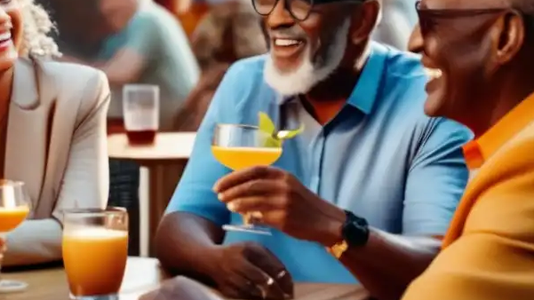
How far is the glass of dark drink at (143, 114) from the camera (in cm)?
433.2
